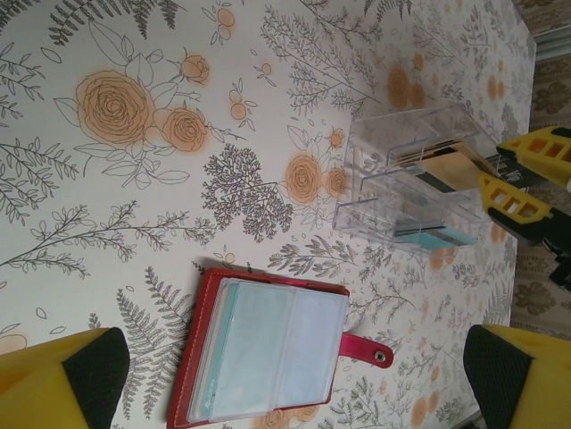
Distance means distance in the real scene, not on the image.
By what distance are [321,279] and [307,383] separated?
3.43 inches

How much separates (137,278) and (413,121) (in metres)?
0.233

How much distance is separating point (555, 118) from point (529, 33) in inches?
7.20

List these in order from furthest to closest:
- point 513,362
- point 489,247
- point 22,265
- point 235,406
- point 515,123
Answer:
point 515,123 → point 489,247 → point 235,406 → point 22,265 → point 513,362

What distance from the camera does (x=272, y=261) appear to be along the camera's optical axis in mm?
270

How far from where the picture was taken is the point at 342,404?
337mm

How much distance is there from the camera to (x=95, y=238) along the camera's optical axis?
186mm

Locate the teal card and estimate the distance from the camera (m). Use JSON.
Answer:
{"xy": [432, 237], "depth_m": 0.367}

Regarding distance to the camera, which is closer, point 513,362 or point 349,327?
point 513,362

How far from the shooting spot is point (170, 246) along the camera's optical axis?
21.5 cm

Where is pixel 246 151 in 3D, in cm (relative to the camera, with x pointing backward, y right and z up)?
(-24.8, -3.0, 4.5)

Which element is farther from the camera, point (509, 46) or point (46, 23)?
point (509, 46)

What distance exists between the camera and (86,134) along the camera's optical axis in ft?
0.593

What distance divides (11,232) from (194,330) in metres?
0.112

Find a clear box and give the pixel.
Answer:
(406, 170)

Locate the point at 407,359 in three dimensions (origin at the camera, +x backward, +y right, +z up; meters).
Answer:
(-0.417, 0.143, -0.174)

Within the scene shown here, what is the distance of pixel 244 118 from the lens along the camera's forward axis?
246 mm

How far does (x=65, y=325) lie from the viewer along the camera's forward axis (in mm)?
179

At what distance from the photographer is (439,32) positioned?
428mm
